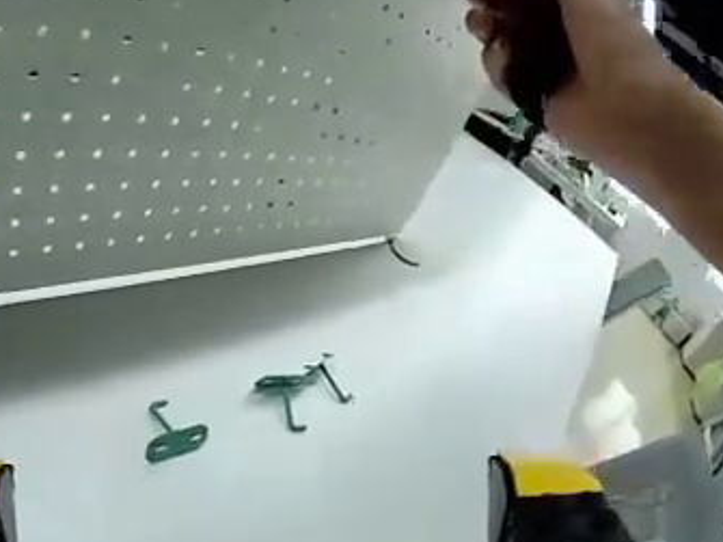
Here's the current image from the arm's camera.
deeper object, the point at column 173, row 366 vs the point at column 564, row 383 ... the point at column 564, row 383
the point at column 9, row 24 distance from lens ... 0.151 meters
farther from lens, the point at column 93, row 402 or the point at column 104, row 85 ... the point at column 93, row 402
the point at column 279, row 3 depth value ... 0.267 meters
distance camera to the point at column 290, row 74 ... 0.320 meters
